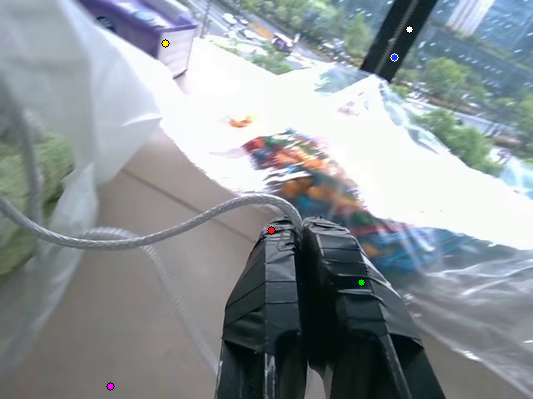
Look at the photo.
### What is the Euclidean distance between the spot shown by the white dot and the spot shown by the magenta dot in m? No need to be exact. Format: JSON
{"value_m": 0.59}

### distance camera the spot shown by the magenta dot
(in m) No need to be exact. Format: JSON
{"value_m": 0.14}

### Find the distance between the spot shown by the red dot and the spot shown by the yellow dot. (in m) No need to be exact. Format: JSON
{"value_m": 0.33}

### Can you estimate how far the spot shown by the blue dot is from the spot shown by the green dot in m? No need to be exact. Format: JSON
{"value_m": 0.57}

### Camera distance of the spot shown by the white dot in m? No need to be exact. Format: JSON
{"value_m": 0.51}

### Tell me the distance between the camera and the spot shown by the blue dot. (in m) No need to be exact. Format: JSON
{"value_m": 0.54}

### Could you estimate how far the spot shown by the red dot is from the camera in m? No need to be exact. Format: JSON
{"value_m": 0.09}

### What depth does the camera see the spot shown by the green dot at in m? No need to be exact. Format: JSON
{"value_m": 0.06}

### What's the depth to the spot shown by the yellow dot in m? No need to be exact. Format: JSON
{"value_m": 0.35}

